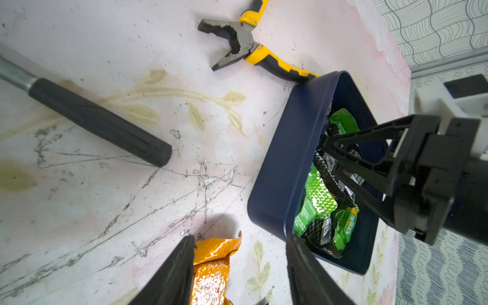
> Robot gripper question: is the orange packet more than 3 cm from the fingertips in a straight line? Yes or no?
yes
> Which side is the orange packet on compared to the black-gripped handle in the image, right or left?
right
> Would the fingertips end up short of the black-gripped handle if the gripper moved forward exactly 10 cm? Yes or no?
no
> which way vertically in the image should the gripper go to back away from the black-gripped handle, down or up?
down
